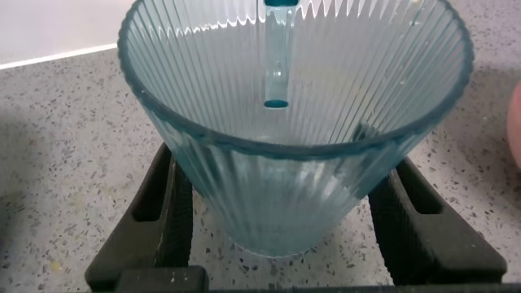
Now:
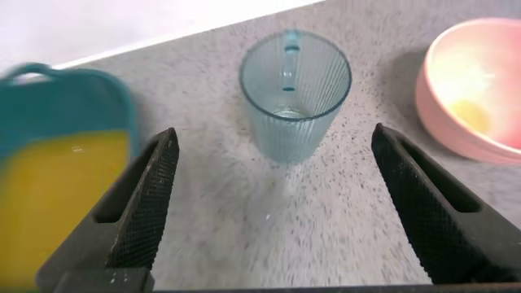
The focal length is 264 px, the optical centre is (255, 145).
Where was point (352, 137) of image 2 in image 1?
hidden
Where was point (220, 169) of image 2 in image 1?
hidden
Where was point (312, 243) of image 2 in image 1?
out of view
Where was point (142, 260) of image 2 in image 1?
on the gripper
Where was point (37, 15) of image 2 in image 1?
out of view
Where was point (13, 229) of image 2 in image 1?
out of view
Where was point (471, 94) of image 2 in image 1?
out of view
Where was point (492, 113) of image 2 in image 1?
out of view
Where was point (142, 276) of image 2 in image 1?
on the gripper
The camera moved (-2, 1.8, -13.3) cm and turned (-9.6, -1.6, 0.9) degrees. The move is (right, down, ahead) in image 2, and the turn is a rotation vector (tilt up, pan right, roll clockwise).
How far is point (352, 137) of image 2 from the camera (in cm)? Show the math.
In image 1: hidden, so can't triangulate
Estimated depth ≈ 29.0 cm
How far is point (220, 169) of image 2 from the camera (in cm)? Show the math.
In image 1: hidden, so can't triangulate
Estimated depth ≈ 28.4 cm
